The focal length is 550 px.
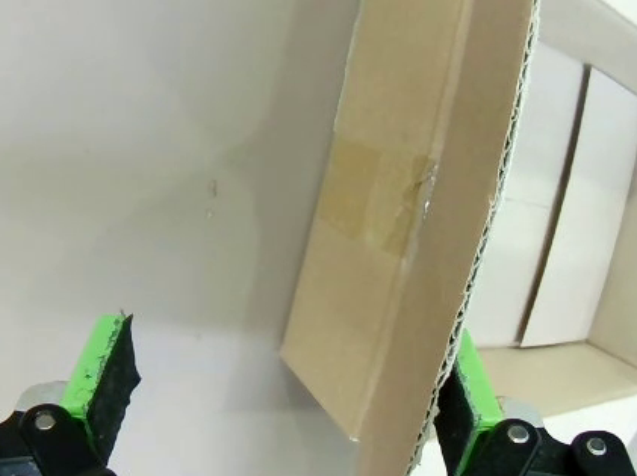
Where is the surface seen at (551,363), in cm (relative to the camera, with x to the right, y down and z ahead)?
(20.2, 10.9, 44.0)

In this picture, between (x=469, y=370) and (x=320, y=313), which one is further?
(x=320, y=313)

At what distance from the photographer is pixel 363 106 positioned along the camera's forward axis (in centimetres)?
29.1

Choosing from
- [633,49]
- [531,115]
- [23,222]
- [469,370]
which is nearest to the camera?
[469,370]

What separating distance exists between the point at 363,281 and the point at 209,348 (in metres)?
0.12

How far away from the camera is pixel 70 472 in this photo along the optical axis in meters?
0.08

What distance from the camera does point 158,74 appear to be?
26.7 cm

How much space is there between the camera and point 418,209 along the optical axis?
24.0cm

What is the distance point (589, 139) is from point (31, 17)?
42.7cm

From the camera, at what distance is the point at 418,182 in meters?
0.24

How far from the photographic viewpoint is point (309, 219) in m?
0.33

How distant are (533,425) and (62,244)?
247 mm

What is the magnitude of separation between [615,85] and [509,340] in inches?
9.56

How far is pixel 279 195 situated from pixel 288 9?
0.352ft

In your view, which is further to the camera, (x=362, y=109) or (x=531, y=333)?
(x=531, y=333)

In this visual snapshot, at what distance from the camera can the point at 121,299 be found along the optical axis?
0.964ft

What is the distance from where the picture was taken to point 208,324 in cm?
32.3

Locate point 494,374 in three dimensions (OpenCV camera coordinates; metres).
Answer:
(0.135, 0.104, 0.400)

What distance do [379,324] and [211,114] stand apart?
0.462 ft

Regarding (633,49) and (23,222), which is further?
(633,49)

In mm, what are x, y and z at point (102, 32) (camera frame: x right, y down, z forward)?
(-108, -103, 247)

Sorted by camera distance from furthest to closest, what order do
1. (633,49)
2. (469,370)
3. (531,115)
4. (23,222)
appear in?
(531,115), (633,49), (23,222), (469,370)

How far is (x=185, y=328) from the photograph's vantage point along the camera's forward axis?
31.8cm
